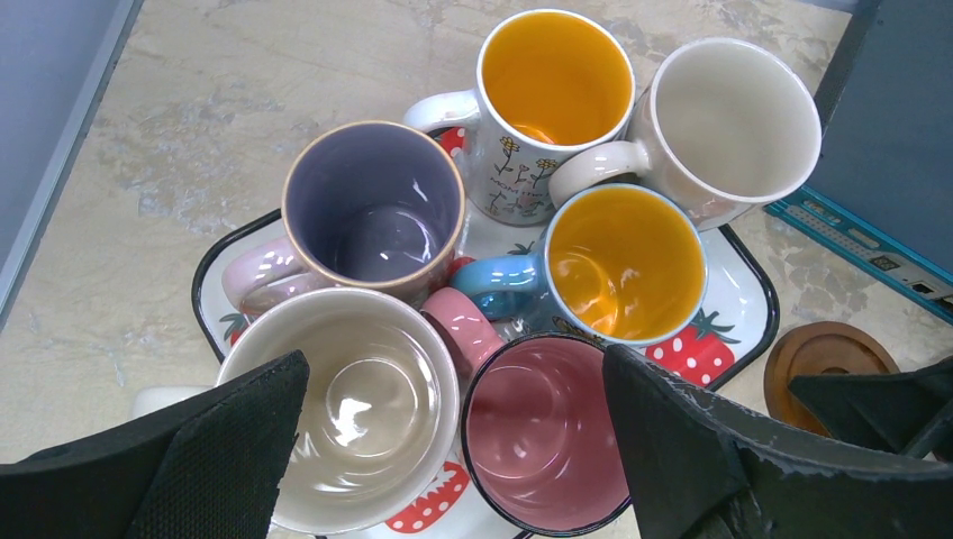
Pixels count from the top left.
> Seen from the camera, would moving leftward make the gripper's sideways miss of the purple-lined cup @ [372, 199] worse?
no
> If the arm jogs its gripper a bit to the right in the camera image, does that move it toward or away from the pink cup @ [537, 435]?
toward
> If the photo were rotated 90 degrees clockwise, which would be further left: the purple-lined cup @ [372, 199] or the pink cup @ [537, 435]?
the pink cup
